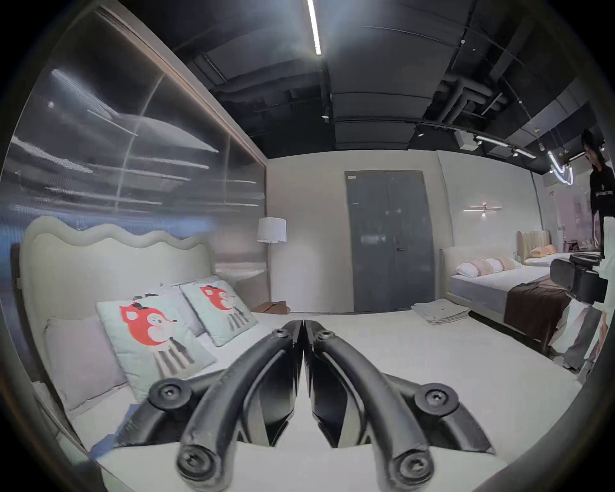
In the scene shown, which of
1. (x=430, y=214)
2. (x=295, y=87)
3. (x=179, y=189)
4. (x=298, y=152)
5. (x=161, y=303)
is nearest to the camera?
(x=161, y=303)

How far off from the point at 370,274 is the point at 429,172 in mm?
2150

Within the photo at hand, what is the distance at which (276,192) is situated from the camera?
3.079m

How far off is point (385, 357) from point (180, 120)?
2.218 m

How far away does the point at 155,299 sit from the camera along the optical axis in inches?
23.63

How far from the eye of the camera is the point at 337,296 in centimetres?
281.3

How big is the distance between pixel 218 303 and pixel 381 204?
269.8cm

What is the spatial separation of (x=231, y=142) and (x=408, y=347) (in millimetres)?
2688

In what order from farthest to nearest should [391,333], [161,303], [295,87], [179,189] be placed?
[295,87] > [179,189] > [391,333] > [161,303]

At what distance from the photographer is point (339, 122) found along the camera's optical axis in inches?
85.59

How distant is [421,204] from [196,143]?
10.709 feet

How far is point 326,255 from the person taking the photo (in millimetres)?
2872

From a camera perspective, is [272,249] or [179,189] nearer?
[179,189]

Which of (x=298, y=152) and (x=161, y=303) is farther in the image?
(x=298, y=152)

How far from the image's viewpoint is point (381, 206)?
2.771 m

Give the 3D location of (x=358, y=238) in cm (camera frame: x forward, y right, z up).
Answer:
(280.9, 79.9, 11.6)

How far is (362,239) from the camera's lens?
2798 mm

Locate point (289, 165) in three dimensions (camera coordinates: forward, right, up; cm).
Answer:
(307.4, -34.2, 144.4)

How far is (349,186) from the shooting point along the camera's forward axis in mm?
2874

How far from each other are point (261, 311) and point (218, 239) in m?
0.856

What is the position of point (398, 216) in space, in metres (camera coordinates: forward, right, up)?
(2.716, 1.470, 0.474)

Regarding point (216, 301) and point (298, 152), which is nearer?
point (216, 301)

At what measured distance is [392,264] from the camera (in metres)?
2.699
